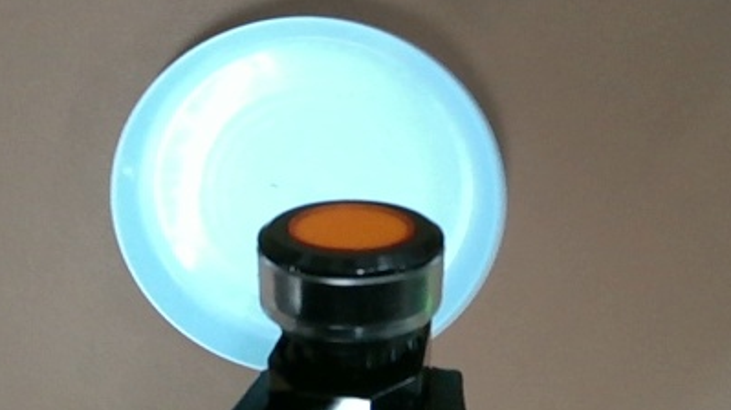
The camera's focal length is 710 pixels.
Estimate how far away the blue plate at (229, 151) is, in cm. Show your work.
Physical size: about 18.4 cm
Edge pixels: (115, 223), (498, 148)
Size in pixels = sqrt((498 - 115)^2 + (223 - 148)^2) = 390 px
Distance = focal length * physical size / size in pixels = 710 * 18.4 / 390 = 33.5 cm
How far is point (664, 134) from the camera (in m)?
0.358
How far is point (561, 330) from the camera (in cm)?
39.2
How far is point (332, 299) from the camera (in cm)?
12.2
